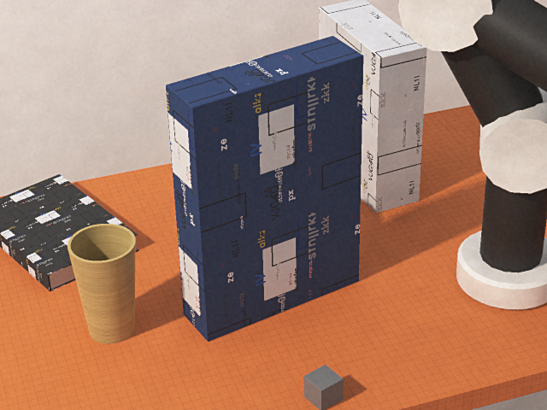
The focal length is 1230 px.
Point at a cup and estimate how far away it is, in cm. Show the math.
Position in the image: (105, 279)
Edges: (101, 224), (101, 342)
Span in pixels = 342 - 224 = 118 px
True span ~ 12.4 cm
Distance from the camera = focal length * true span / span in pixels = 1230 * 12.4 / 118 = 129.3 cm
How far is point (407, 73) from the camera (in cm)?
138.3
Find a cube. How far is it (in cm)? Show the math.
Position in the image: (323, 388)
Edges: (305, 397), (341, 377)
Span in pixels = sqrt((341 - 305)**2 + (397 - 377)**2) = 41 px
True span ~ 4.2 cm
Distance from the camera = focal length * true span / span in pixels = 1230 * 4.2 / 41 = 126.0 cm
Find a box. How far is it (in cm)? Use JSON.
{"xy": [385, 101], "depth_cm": 138.9}
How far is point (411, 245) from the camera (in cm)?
141.4
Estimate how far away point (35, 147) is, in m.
1.669
